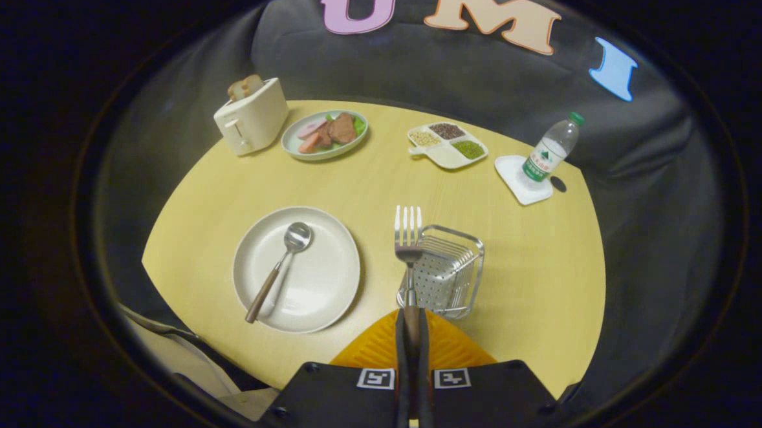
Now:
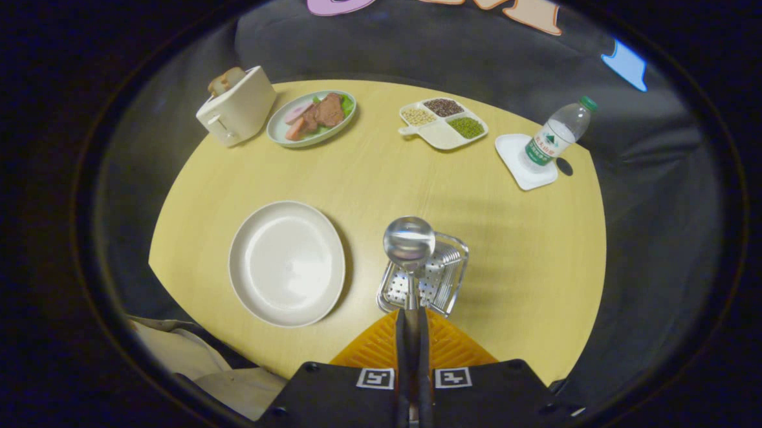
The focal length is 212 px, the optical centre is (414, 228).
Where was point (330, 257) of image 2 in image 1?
[343, 262]
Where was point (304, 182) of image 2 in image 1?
[317, 193]
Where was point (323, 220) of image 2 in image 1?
[337, 225]
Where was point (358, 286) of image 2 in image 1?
[370, 294]
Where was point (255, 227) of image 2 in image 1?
[264, 230]
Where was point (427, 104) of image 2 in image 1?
[432, 128]
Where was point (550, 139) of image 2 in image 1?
[544, 155]
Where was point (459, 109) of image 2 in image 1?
[461, 133]
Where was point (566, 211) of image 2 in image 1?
[563, 223]
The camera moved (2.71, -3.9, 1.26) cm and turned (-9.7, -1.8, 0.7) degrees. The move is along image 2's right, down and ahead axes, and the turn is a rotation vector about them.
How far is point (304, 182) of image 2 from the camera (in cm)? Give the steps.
Match in image 1: (317, 193)
Lens distortion: too large to triangulate
Estimated depth ≈ 34.1 cm
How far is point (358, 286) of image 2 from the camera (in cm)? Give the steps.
Match in image 1: (370, 294)
Lens distortion: too large to triangulate
Estimated depth ≈ 29.4 cm
